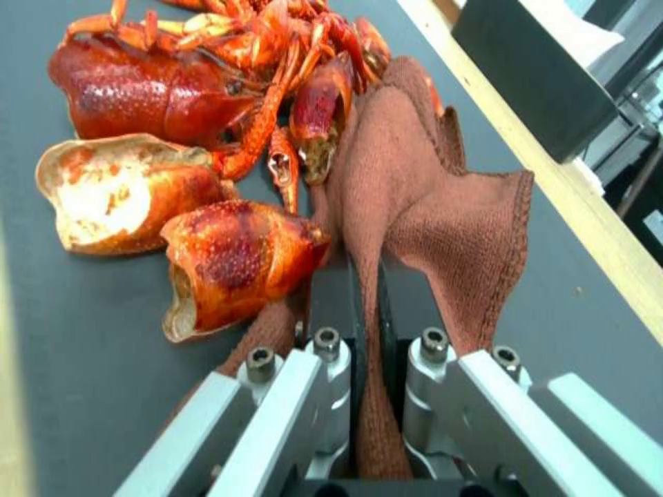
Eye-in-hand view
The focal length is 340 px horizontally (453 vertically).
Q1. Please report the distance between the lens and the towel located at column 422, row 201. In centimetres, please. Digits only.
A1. 16.4

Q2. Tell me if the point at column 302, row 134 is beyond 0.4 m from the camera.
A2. no

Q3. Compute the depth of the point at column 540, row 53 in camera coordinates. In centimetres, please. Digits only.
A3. 45.7

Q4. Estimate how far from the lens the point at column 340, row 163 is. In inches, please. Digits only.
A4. 6.4

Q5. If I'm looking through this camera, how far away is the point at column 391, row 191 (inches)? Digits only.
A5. 5.8

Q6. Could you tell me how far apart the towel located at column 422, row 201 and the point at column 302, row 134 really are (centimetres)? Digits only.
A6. 6.5

